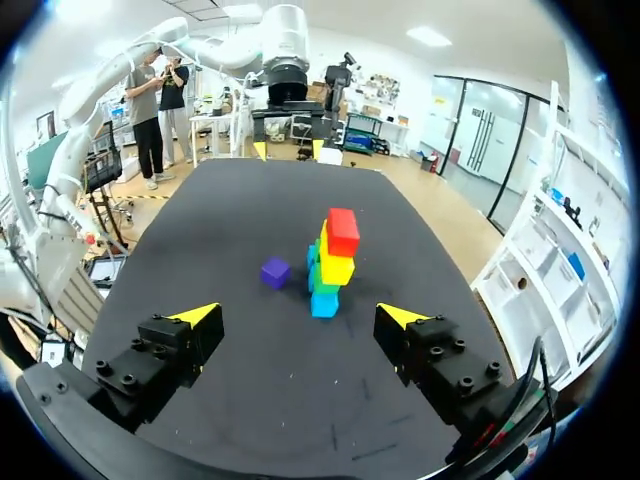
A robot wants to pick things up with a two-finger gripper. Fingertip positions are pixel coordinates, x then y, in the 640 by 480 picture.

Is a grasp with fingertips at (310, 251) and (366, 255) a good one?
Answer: Yes

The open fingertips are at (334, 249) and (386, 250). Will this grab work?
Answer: No

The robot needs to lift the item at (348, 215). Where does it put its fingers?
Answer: [[310, 242], [364, 244]]

